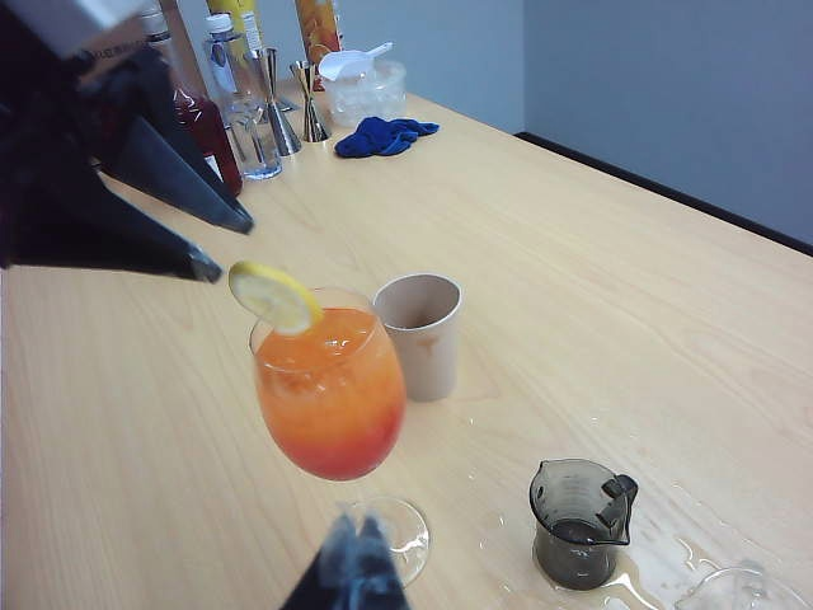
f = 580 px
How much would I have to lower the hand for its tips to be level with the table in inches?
11.5
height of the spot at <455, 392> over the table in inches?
0.0
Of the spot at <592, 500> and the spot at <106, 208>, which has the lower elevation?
spot at <592, 500>
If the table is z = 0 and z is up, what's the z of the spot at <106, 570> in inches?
0.0
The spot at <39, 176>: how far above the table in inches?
11.9
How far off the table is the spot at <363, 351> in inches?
7.5
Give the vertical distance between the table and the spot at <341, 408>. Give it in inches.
6.9
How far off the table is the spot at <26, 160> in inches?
12.1
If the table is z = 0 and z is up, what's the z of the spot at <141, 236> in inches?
10.3
